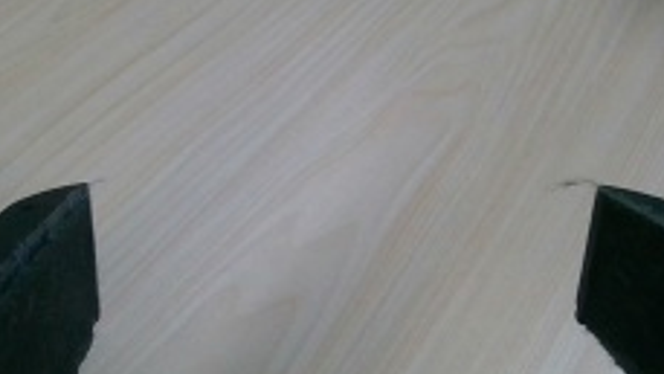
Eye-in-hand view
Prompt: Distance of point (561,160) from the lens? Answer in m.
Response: 0.293m

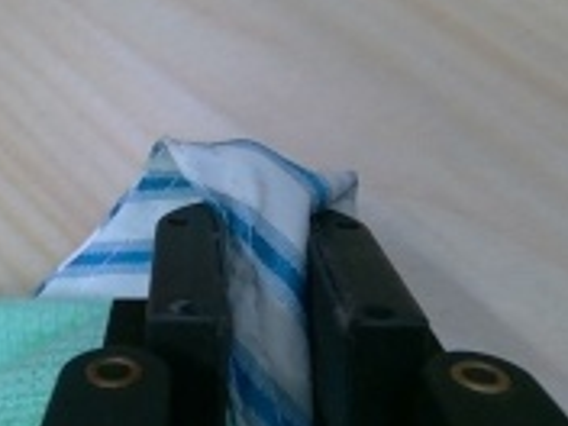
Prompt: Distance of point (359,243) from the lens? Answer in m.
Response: 0.094m

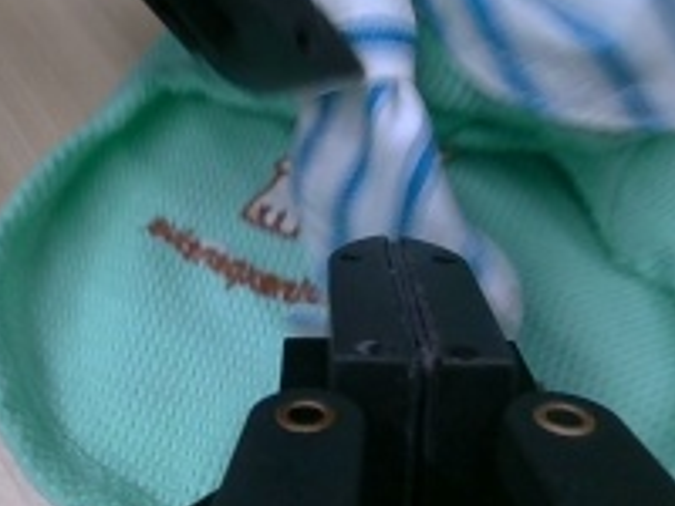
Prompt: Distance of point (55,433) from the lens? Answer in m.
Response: 0.153m

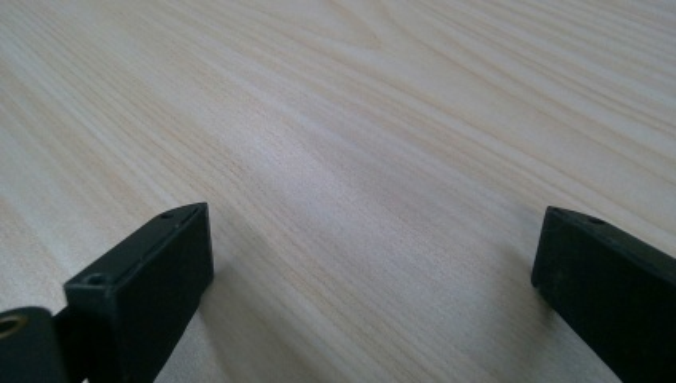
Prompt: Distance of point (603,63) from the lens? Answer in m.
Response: 0.137m

